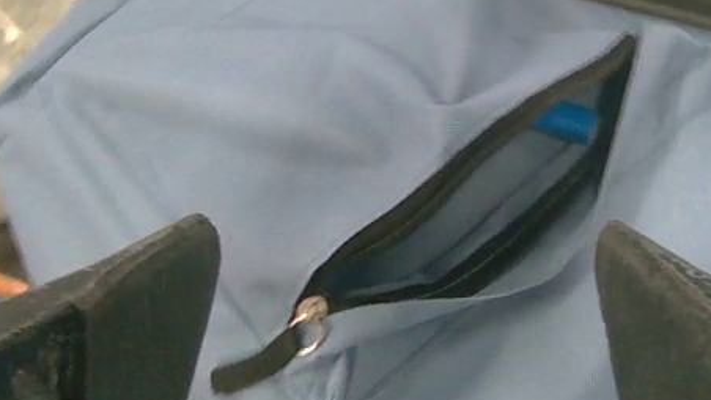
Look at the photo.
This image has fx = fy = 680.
I need to know whether the pocket seen at (427, 260) is less than 30 centimeters from the hand's fingertips.
=> yes
With 2 centimeters more along my pointing direction, would I still be short of the metal zipper slider seen at (236, 375)?
=> no
Does the end effector need a leftward or rightward shift to align with the metal zipper slider seen at (236, 375)?
=> left
Distance, please: fingertips to the black zipper seen at (477, 271). (Unit: centimetres) Round it. Just the number.
=> 12
